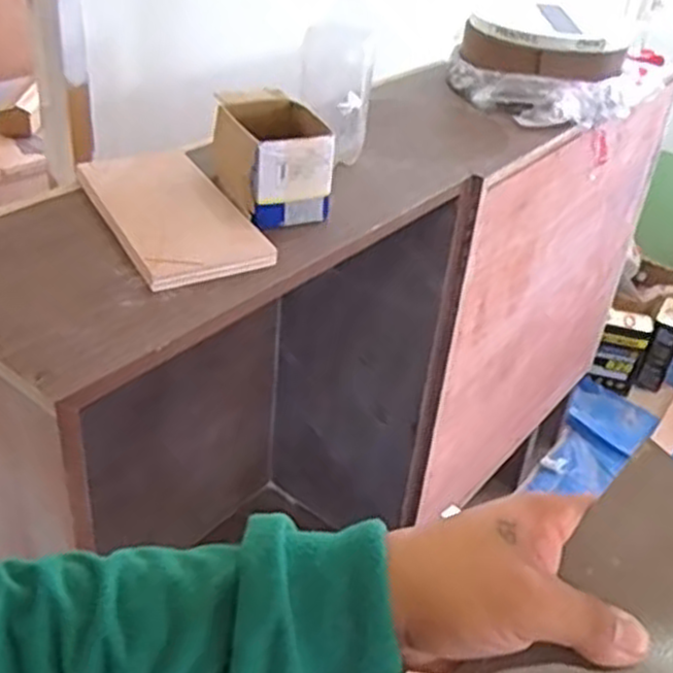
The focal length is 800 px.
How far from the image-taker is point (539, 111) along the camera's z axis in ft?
4.12

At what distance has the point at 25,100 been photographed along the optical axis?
86.81 inches

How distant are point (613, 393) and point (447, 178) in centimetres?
161.2

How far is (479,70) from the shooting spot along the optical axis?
1.32 meters

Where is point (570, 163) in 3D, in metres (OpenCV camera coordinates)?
(0.391, -0.290, 1.338)

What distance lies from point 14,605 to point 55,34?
113.8 centimetres

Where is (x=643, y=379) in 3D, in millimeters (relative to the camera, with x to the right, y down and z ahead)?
(946, 131, 2500)

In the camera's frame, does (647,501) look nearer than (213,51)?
Yes

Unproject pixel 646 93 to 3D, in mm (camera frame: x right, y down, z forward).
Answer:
(532, -418, 1370)

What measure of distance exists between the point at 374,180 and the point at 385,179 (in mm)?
24

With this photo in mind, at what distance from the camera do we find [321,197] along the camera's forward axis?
910mm

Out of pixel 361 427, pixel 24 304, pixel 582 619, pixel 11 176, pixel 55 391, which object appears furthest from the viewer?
pixel 11 176

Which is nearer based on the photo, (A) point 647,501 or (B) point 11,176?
(A) point 647,501

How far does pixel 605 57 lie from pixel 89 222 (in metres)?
0.89

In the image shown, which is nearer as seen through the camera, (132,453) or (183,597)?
(183,597)

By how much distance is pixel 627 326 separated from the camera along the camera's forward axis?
242.7 centimetres

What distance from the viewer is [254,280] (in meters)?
0.81

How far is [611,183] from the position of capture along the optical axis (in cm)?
158.9

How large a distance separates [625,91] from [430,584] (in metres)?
1.19

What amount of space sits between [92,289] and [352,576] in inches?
20.28

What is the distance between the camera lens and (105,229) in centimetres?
87.6

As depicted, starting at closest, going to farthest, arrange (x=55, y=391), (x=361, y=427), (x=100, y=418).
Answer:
1. (x=55, y=391)
2. (x=100, y=418)
3. (x=361, y=427)

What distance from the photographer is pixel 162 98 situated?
4.581ft
